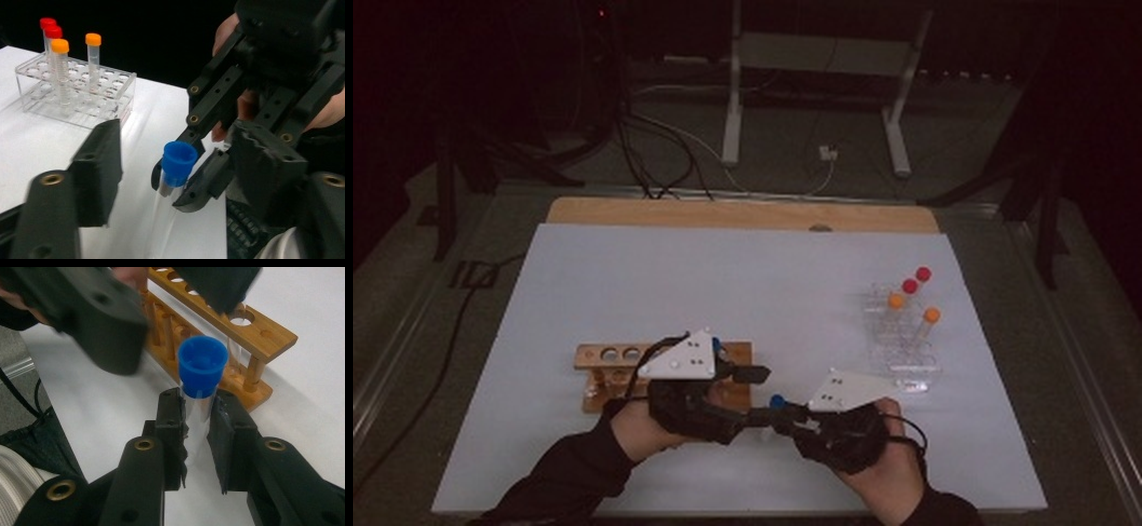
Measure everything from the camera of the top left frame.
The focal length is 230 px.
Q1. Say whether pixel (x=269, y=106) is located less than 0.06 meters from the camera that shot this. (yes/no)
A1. No.

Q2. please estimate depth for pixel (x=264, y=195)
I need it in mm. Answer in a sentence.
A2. The camera is separated from pixel (x=264, y=195) by 77 millimeters.

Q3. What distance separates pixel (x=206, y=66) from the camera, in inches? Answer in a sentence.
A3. The estimated depth of pixel (x=206, y=66) from the camera is 6.5 inches.

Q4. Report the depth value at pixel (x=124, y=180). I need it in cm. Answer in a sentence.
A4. The estimated depth of pixel (x=124, y=180) from the camera is 28.9 centimeters.

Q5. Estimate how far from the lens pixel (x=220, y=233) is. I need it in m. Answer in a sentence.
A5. Pixel (x=220, y=233) is at a depth of 0.262 meters.

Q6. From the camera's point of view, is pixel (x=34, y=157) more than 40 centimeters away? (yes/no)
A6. No.

